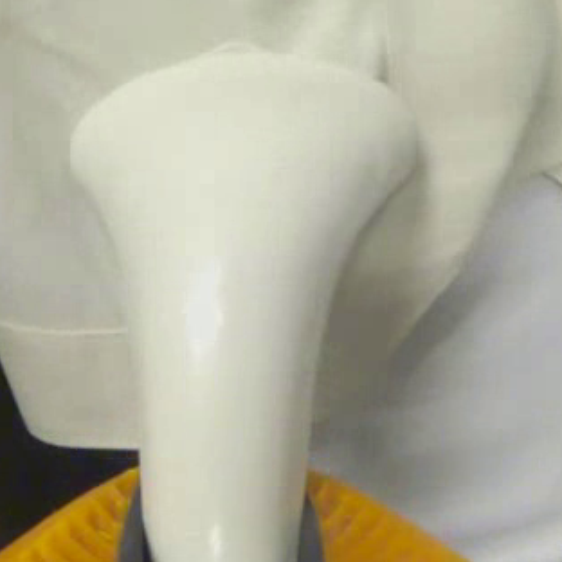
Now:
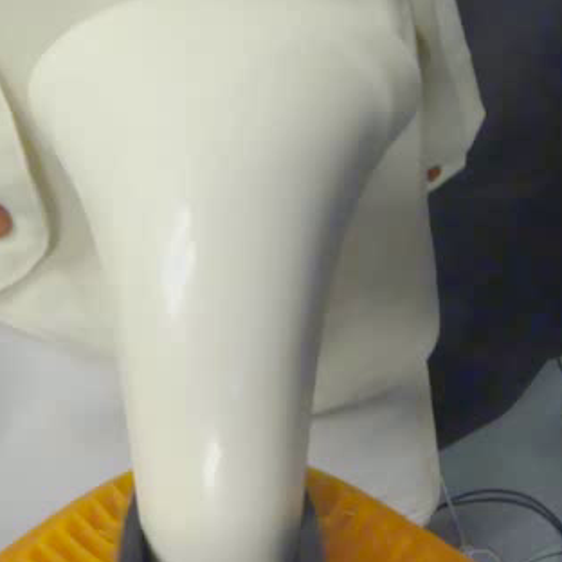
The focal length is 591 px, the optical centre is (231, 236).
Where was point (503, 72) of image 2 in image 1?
out of view
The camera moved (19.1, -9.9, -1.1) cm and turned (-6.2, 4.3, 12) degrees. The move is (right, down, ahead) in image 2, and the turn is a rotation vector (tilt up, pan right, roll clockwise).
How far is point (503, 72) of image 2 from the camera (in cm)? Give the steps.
Same point in image 1: out of view, so can't triangulate
Depth by eye ≈ 53.6 cm
